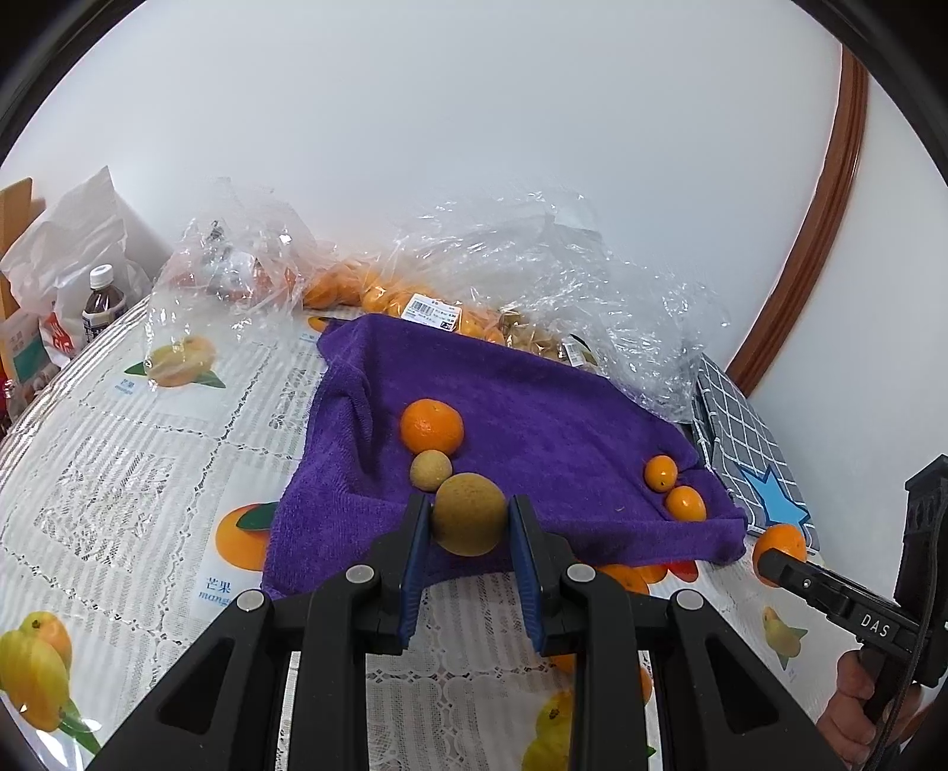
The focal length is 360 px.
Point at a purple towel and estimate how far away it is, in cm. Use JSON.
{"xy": [534, 416], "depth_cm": 32.8}
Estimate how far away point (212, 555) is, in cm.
12.7
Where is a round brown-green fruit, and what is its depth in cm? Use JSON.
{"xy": [470, 513], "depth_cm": 11.1}
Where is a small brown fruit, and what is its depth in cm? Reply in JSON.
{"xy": [431, 470], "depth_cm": 20.1}
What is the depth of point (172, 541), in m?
0.121
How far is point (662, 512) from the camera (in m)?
0.271
